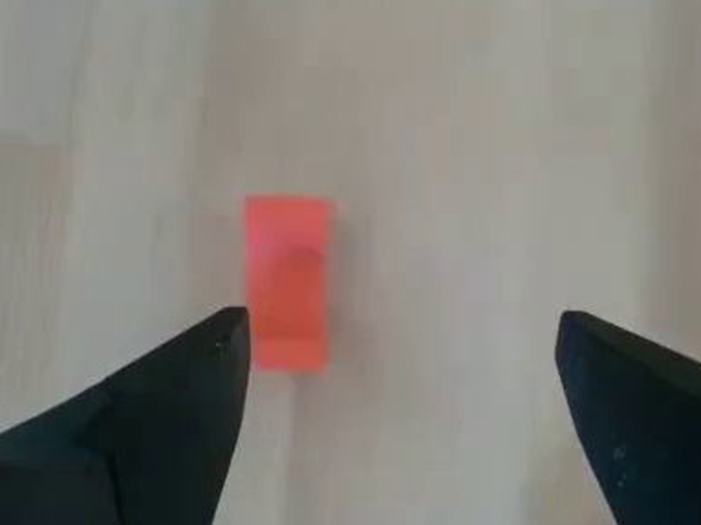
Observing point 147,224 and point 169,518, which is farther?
point 147,224

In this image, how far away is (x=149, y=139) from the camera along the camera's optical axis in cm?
23.4

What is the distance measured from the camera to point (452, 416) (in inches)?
9.27

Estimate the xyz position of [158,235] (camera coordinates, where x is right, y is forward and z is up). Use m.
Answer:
(-0.076, 0.231, 0.011)

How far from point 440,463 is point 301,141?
0.141 m

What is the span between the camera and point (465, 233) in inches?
9.53

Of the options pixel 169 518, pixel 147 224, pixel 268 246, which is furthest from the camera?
pixel 147 224

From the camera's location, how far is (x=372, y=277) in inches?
9.34

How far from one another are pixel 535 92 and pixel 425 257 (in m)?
0.087

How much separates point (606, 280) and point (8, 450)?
0.235 metres

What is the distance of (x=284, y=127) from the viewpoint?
239 millimetres

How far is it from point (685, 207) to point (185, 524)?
24.6 centimetres

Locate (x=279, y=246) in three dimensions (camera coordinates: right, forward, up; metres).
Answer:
(-0.025, 0.210, 0.006)

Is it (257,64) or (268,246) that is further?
(257,64)

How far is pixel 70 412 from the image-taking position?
0.068 meters

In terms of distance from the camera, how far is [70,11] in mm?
236

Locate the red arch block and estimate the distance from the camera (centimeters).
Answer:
(290, 280), 20.8 centimeters

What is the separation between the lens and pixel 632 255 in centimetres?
24.8
